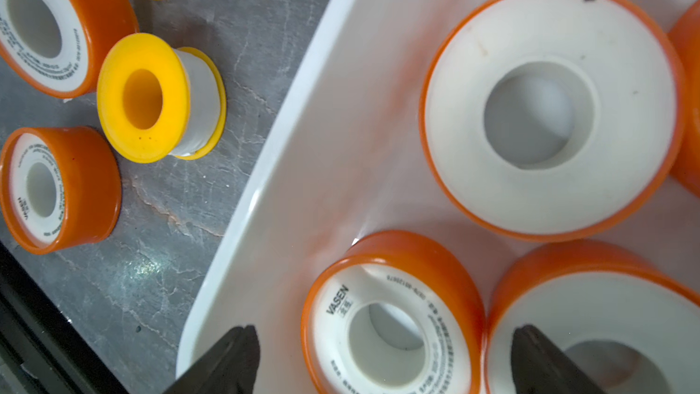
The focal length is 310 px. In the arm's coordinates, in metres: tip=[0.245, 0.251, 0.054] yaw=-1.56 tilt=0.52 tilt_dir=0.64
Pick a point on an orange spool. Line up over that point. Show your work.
Orange spool: pixel (57, 176)
Going straight down, the gripper lands at: (403, 310)
Offset right in the picture ≈ -0.209 m
Offset up in the picture ≈ 0.036 m
Picture right, in the arm's axes = (cos(yaw), sin(yaw)) = (cos(-1.56), sin(-1.56)) = (0.011, -1.000)
Picture up, in the arm's axes = (-sin(yaw), cos(yaw)) = (1.000, 0.011)
Move = offset right * picture right + offset up * picture up = -0.209 * (0.011, -1.000) + 0.036 * (1.000, 0.011) = (0.034, 0.209) m
New position = tip + move = (0.245, 0.251) + (0.034, 0.209) = (0.279, 0.460) m
Distance to move = sqrt(0.034^2 + 0.209^2) = 0.212 m
Lined up before the move (within 0.02 m)? 0.212 >= 0.02, so no
